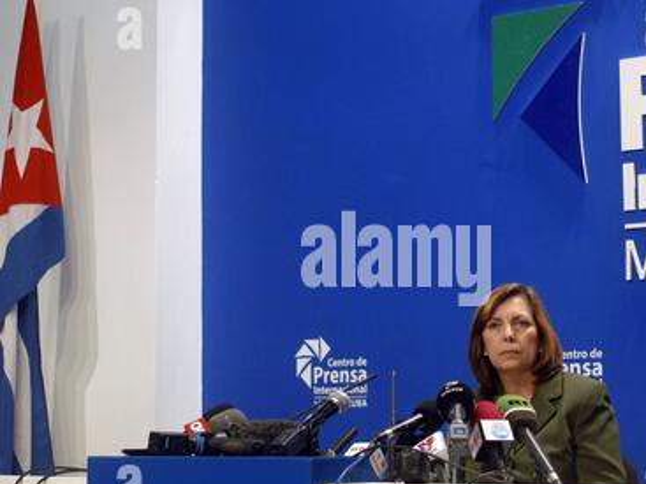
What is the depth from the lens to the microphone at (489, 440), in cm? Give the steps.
Edges: (494, 402), (484, 475)
Physical span across the line of sight ≈ 14.3 cm
Span in pixels = √((494 - 484)² + (475 - 402)²) = 74 px
Focal length ≈ 1190 px
Depth = focal length × physical span / span in pixels = 1190 × 14.3 / 74 = 230.0 cm
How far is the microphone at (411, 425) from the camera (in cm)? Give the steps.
Edges: (375, 442), (433, 400)
Physical span across the line of sight ≈ 14.7 cm
Span in pixels = √((433 - 375)² + (442 - 400)²) = 72 px
Depth = focal length × physical span / span in pixels = 1190 × 14.7 / 72 = 243.0 cm
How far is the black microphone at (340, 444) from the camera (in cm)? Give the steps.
Edges: (326, 457), (356, 428)
Physical span across the line of sight ≈ 9.1 cm
Span in pixels = √((356 - 326)² + (457 - 428)²) = 42 px
Depth = focal length × physical span / span in pixels = 1190 × 9.1 / 42 = 257.8 cm
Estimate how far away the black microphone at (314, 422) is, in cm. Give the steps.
Edges: (274, 455), (348, 395)
Physical span across the line of sight ≈ 18.8 cm
Span in pixels = √((348 - 274)² + (455 - 395)²) = 95 px
Depth = focal length × physical span / span in pixels = 1190 × 18.8 / 95 = 235.5 cm
